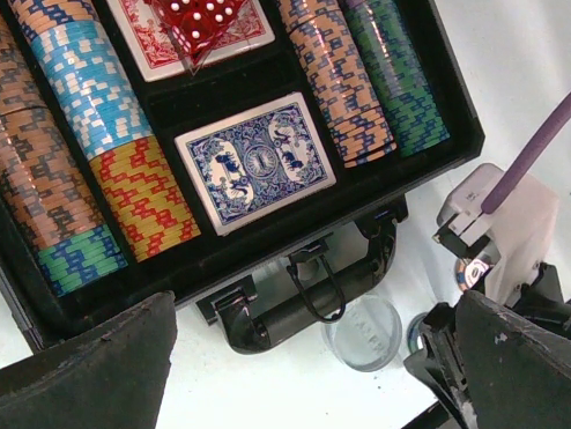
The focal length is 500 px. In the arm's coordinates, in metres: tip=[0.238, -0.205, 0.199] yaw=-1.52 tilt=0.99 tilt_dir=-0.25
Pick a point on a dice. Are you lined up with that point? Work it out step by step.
Dice: pixel (198, 2)
Where the gripper would land if lowered straight down: (212, 288)
Gap right in the picture: about -0.010 m
Gap up in the picture: about 0.162 m
Picture right, in the arm's axes = (cos(yaw), sin(yaw)) = (cos(-1.52), sin(-1.52)) = (0.051, -0.999)
Picture up, in the arm's axes = (-sin(yaw), cos(yaw)) = (0.999, 0.051)
Move = gap right * picture right + gap up * picture up = -0.010 * (0.051, -0.999) + 0.162 * (0.999, 0.051) = (0.161, 0.018) m
Target = tip + move = (0.238, -0.205) + (0.161, 0.018) = (0.399, -0.187) m
Length of the move = sqrt(0.161^2 + 0.018^2) = 0.162 m
Lined up (within 0.02 m)? 0.162 >= 0.02, so no
